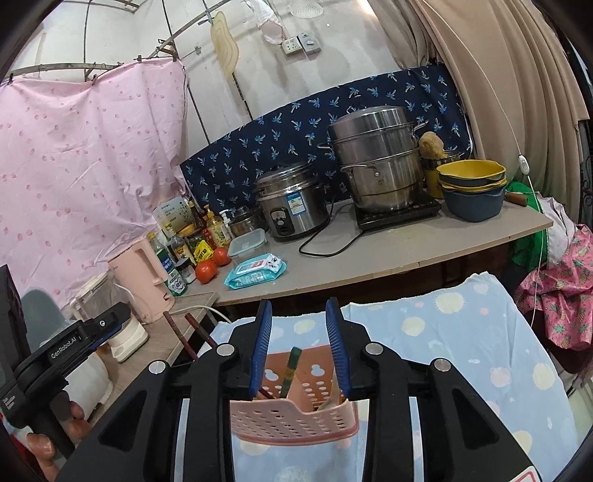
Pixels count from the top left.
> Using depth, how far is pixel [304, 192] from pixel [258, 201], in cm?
~18.1 centimetres.
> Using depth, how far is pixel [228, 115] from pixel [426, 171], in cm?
~99.2 centimetres.
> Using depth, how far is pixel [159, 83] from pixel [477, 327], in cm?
~152.6 centimetres.
